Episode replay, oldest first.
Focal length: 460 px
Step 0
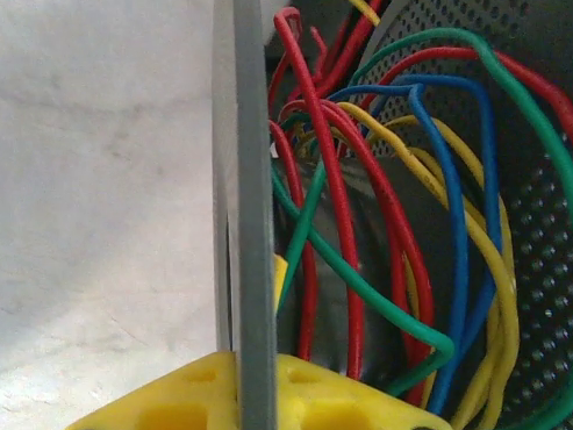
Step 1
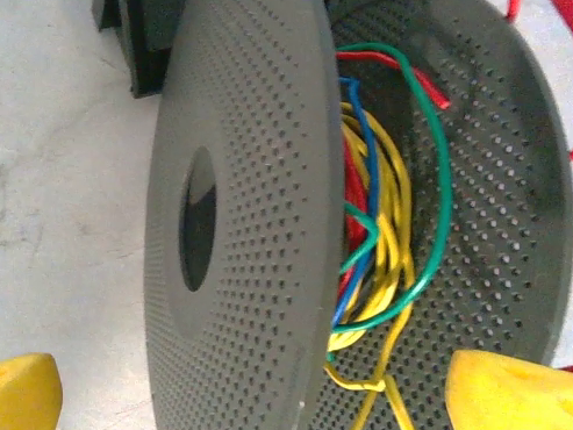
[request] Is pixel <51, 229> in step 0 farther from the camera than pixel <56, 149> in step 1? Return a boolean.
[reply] True
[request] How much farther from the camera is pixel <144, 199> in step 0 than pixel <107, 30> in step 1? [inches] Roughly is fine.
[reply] 4in.
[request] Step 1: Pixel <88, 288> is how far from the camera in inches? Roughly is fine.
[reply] Approximately 10in.
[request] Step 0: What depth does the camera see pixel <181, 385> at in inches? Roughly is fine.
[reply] Approximately 3in.
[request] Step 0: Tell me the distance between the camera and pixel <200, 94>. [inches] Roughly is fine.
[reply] Approximately 15in.
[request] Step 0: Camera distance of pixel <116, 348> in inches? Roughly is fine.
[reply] Approximately 14in.
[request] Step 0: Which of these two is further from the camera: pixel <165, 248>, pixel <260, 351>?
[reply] Pixel <165, 248>.
